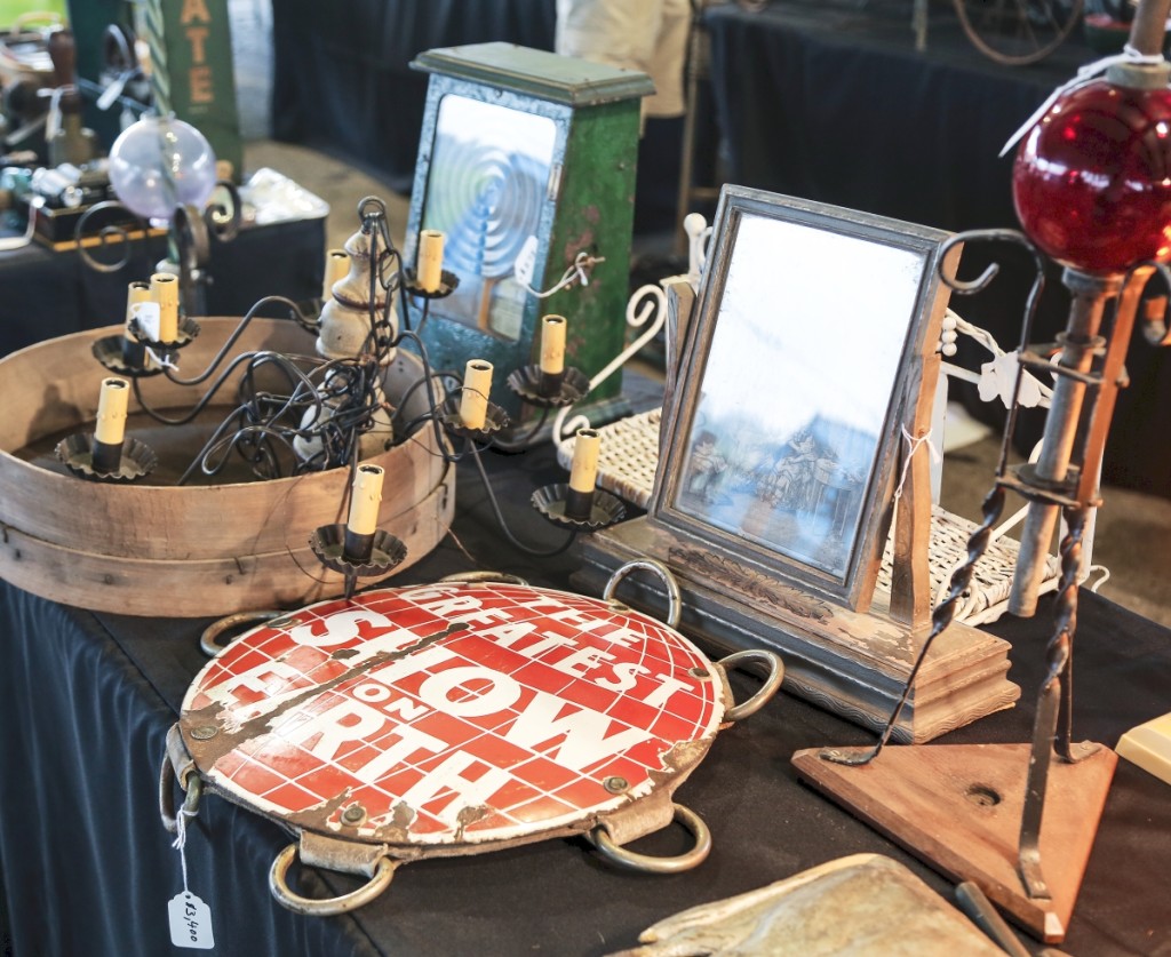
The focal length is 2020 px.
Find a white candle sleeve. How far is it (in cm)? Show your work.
Location: (366, 500)
Edges: (359, 534), (371, 465)
Size in the image = √((371 - 359)² + (534 - 465)²) = 70 px
True size ≈ 5.6 cm
Depth = focal length × true size / size in the image = 2020 × 5.6 / 70 = 161.6 cm
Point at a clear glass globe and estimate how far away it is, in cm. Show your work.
Location: (161, 166)
Edges: (110, 166), (214, 168)
Size in the image = √((214 - 110)² + (168 - 166)²) = 104 px
True size ≈ 12.3 cm
Depth = focal length × true size / size in the image = 2020 × 12.3 / 104 = 238.9 cm
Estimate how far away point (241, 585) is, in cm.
169.4
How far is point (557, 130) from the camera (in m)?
2.046
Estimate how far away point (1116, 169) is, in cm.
128.9
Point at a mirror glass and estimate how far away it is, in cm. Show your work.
Location: (797, 389)
Edges: (766, 547), (829, 231)
Size in the image = √((829 - 766)² + (547 - 231)²) = 322 px
True size ≈ 26.3 cm
Depth = focal length × true size / size in the image = 2020 × 26.3 / 322 = 165.0 cm
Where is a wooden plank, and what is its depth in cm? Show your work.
Location: (978, 816)
Edges: (793, 758), (1088, 852)
Size in the image = √((1088 - 793)² + (852 - 758)²) = 310 px
True size ≈ 22.9 cm
Depth = focal length × true size / size in the image = 2020 × 22.9 / 310 = 149.2 cm
